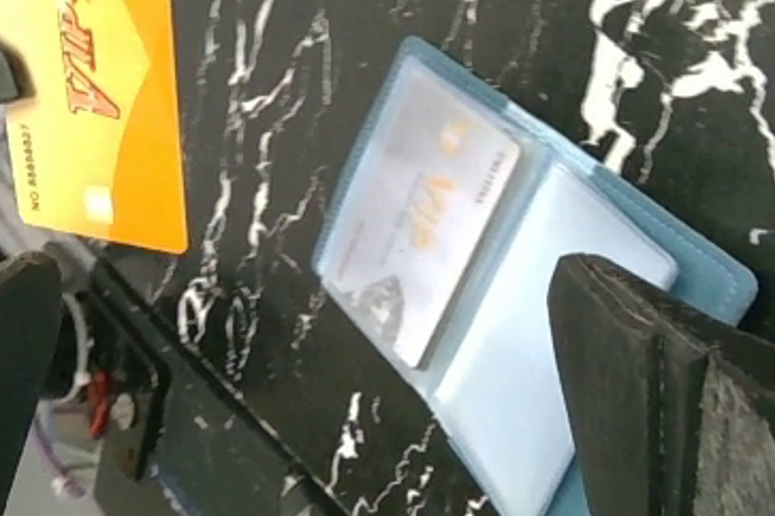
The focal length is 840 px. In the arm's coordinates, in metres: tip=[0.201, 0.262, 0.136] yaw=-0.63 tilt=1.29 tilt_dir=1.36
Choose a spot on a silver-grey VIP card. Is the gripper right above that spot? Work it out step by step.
Silver-grey VIP card: at (436, 165)
Spot straight below the gripper: (681, 285)
Offset right in the picture ≈ -0.077 m
Offset up in the picture ≈ 0.043 m
Picture right, in the arm's axes = (cos(yaw), sin(yaw)) = (cos(-0.63), sin(-0.63)) = (0.808, -0.589)
Picture up, in the arm's axes = (-sin(yaw), cos(yaw)) = (0.589, 0.808)
Move = offset right · picture right + offset up · picture up = -0.077 · (0.808, -0.589) + 0.043 · (0.589, 0.808) = (-0.037, 0.080) m
Target = tip + move = (0.201, 0.262) + (-0.037, 0.080) = (0.164, 0.342) m
Length of the move = √((-0.037)² + 0.080²) = 0.088 m
Lined up (within 0.02 m)? 0.088 ≥ 0.02, so no
